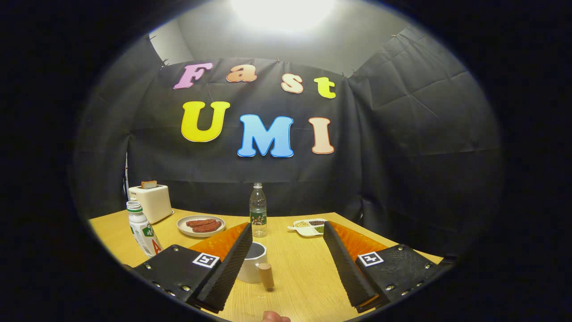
How far does the point at <246, 113> sit from the point at <356, 178> (cm)?

About 92.8 centimeters, straight-line.

Which one is deeper in the image, the point at <358, 176> or the point at <196, 257>?

It would be the point at <358, 176>.

If you measured straight from the point at <313, 250> to the point at <351, 211> with a ruler, what would you get (cm)?

Best guess: 77.0 centimeters.

Estimate, in the real 3D scene, the distance from the point at <196, 257> to the point at <358, 176>. Answer in cm.

Estimated: 110.5 centimeters.

